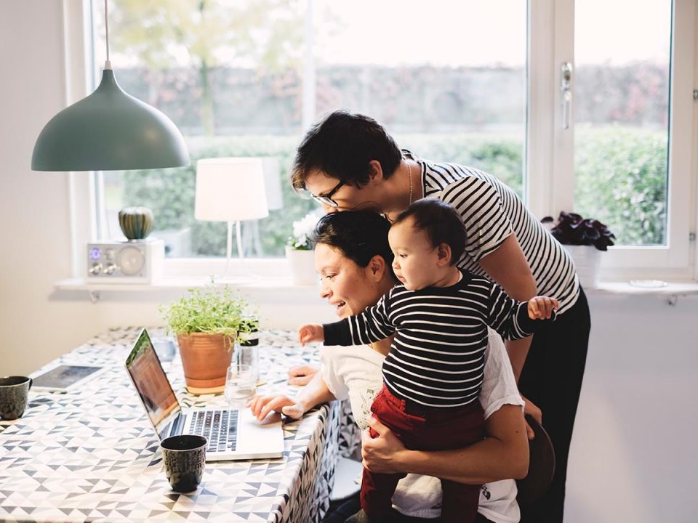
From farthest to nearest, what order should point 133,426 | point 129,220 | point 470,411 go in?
point 129,220 → point 133,426 → point 470,411

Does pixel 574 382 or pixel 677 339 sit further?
pixel 677 339

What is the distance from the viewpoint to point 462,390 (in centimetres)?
146

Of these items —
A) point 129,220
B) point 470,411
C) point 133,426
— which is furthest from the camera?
point 129,220

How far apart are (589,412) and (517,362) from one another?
123 centimetres

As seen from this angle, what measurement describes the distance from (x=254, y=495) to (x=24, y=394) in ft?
2.43

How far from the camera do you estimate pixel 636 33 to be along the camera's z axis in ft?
9.04

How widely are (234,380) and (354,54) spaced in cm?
150

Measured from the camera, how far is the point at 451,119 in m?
2.89

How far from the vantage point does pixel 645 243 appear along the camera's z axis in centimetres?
284

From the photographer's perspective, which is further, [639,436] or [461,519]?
[639,436]

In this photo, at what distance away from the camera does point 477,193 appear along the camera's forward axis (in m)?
1.65

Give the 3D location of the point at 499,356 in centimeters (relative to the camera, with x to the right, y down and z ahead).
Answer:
(30, 19, 152)

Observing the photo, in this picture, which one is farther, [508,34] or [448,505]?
[508,34]

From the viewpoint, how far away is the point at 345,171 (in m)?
1.57

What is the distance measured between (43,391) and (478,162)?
1703 millimetres

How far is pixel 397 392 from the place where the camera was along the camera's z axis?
1.51 meters

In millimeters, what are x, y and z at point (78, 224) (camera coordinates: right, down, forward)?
(-1033, -140, 2938)

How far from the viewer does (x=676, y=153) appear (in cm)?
274

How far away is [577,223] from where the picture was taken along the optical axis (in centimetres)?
269

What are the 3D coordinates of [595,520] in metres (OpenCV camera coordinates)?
(0.90, 0.95, 2.83)

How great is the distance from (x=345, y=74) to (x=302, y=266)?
2.47 feet

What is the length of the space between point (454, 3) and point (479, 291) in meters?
1.69
